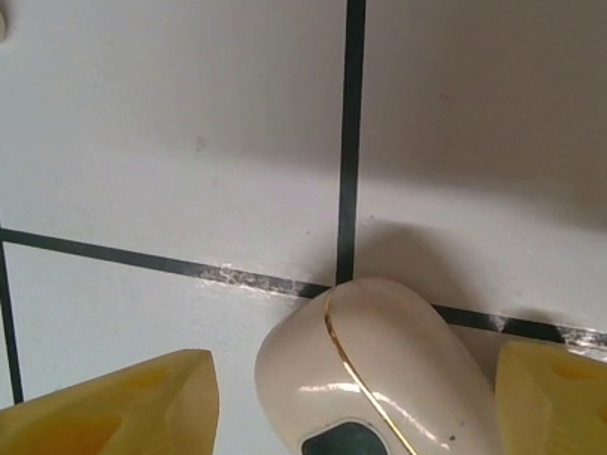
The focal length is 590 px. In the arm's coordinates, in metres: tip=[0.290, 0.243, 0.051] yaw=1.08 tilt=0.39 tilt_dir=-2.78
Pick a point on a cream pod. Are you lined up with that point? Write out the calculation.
Cream pod: pixel (376, 399)
Where the gripper would land: (386, 314)
Gap right in the image ≈ -0.001 m
Gap up in the image ≈ -0.015 m
Image right, in the arm's axes = (cos(yaw), sin(yaw)) = (cos(1.08), sin(1.08)) = (0.471, 0.882)
Image up, in the arm's axes = (-sin(yaw), cos(yaw)) = (-0.882, 0.471)
Move = gap right * image right + gap up * image up = -0.001 * (0.471, 0.882) + (-0.015) * (-0.882, 0.471) = (0.013, -0.008) m
New position = tip + move = (0.290, 0.243) + (0.013, -0.008) = (0.303, 0.235) m
Length of the move = sqrt(0.013^2 + (-0.008)^2) = 0.015 m
Lined up (within 0.02 m)? 0.015 < 0.02, so yes
